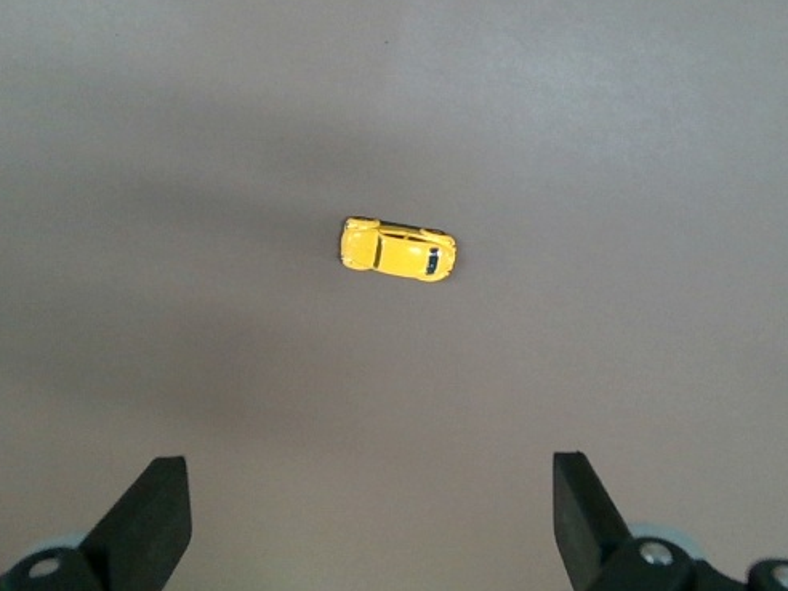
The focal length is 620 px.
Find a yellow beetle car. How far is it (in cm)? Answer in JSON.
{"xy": [386, 247], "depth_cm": 55.0}
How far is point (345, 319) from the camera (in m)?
0.61
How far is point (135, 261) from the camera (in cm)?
60.9
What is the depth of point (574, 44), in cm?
53.4
